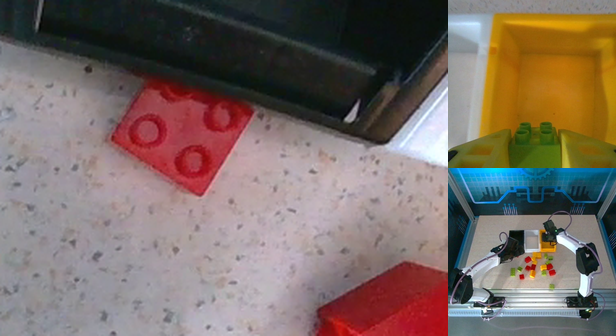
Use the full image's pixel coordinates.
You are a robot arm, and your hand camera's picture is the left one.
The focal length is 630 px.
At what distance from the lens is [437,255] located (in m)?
0.23

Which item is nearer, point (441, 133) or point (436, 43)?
point (436, 43)

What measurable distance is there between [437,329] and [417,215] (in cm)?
4.6

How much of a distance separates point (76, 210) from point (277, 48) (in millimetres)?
78

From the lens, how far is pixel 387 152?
221 millimetres

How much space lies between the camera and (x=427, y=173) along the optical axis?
22.6cm

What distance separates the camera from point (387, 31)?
0.601ft

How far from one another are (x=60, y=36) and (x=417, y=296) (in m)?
0.13

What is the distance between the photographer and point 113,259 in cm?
19.8

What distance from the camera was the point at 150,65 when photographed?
6.82 inches

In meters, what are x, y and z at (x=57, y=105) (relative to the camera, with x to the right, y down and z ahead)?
(-0.050, -0.019, 0.193)

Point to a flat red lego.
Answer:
(183, 136)

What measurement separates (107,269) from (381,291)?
0.09m

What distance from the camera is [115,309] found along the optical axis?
198mm

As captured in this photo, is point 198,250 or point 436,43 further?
point 198,250

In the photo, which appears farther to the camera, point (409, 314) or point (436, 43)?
point (409, 314)

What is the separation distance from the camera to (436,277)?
19.9 centimetres

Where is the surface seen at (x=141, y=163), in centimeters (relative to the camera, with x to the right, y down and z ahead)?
(-2.6, -0.2, 20.0)
